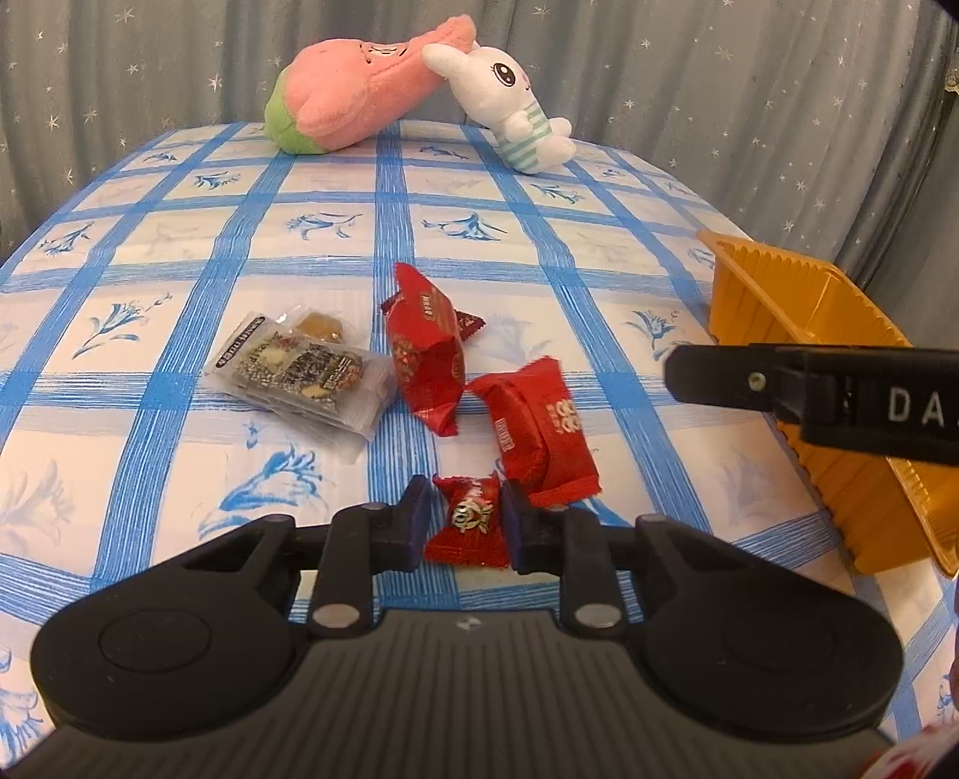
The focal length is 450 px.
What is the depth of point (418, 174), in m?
0.414
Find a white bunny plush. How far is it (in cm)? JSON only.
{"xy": [491, 85], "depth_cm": 37.3}
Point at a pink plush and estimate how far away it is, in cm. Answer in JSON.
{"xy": [344, 87], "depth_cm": 35.4}
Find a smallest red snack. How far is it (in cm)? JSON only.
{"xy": [471, 539], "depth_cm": 14.6}
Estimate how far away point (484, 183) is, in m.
0.421
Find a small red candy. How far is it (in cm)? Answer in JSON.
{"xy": [540, 439], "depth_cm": 17.0}
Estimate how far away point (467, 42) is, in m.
0.378
